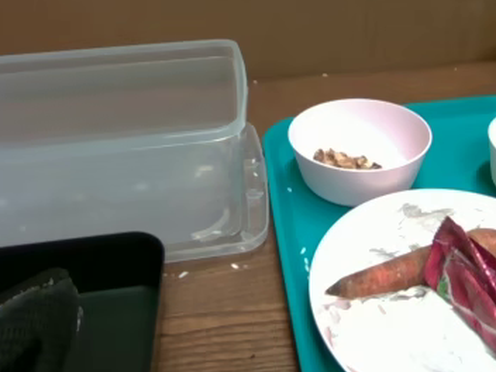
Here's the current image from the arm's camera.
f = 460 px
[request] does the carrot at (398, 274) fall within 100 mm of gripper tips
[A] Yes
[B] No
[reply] B
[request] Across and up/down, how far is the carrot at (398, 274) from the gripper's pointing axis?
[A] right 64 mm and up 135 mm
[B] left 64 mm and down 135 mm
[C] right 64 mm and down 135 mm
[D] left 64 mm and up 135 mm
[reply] C
